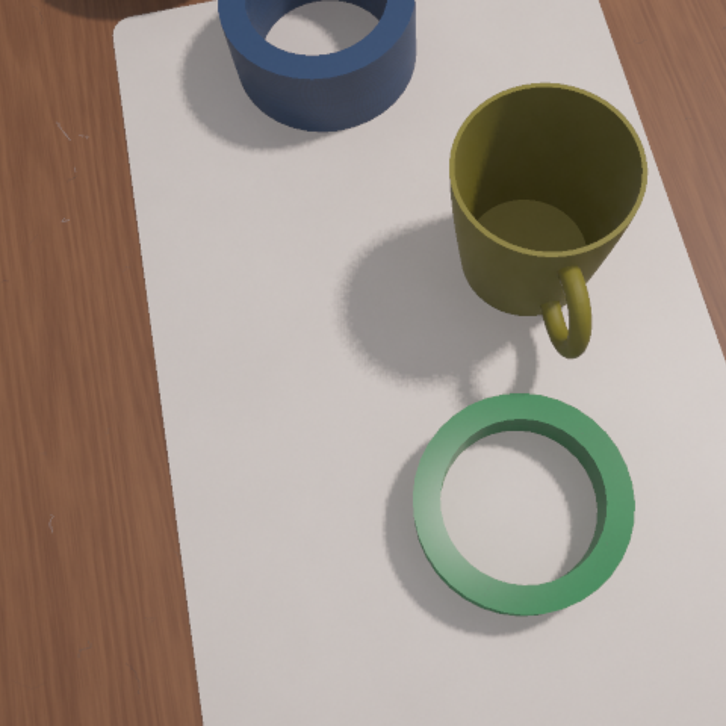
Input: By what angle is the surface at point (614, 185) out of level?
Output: 85°.
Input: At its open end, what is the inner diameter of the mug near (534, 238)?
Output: 81 millimetres.
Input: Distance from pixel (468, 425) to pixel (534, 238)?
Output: 117 millimetres.
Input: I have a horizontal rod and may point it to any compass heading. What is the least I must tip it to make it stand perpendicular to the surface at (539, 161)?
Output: 6°.
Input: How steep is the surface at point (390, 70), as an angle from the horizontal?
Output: 90°.
